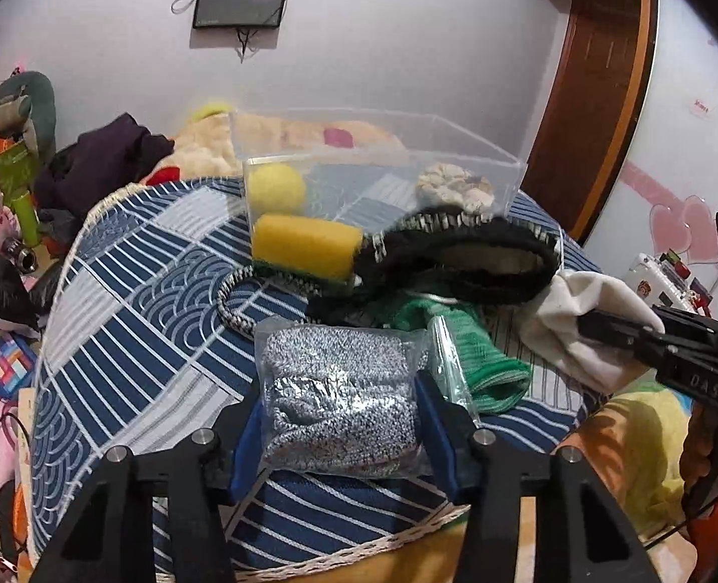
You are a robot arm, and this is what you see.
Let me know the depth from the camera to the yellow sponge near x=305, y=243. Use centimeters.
About 17.7cm
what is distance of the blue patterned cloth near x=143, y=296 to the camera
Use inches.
About 6.7in
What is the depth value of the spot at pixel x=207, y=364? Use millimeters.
About 148mm
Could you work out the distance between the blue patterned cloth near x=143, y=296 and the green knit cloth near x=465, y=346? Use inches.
About 7.8in
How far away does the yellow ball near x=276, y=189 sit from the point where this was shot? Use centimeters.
About 18.5cm
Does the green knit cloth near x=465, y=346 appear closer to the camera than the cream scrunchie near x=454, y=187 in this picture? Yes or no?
Yes
